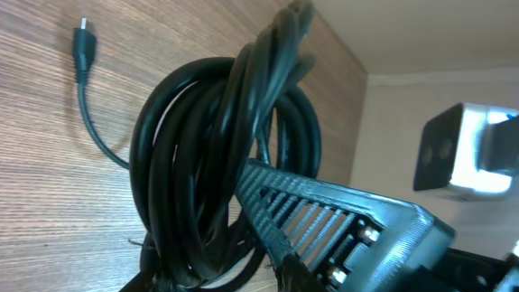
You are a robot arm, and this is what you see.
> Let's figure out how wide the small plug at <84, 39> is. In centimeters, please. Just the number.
1.8
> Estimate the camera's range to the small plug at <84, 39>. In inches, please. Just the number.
9.6
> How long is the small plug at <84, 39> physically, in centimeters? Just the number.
5.6
